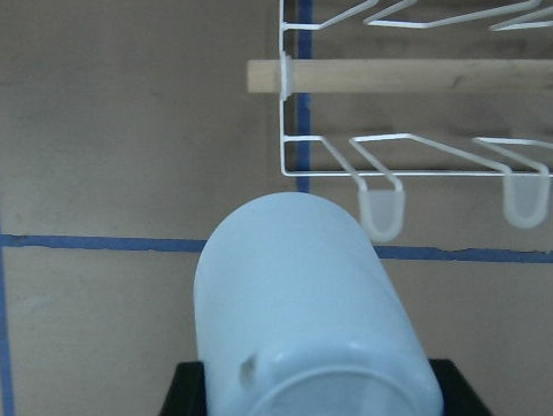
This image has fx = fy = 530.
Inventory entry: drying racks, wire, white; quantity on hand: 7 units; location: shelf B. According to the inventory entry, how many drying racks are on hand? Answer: 7 units
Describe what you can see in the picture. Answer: A pale-blue cup is held between dark gripper fingers over a brownish surface marked with blue tape, near a white wire rack with a wooden rod running through it.
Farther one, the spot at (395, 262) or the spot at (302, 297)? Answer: The spot at (395, 262).
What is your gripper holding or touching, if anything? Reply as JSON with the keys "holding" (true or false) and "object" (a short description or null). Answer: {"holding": true, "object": "pale-blue cup"}
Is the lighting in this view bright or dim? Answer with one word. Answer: Dim
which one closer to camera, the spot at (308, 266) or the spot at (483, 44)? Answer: The spot at (308, 266).
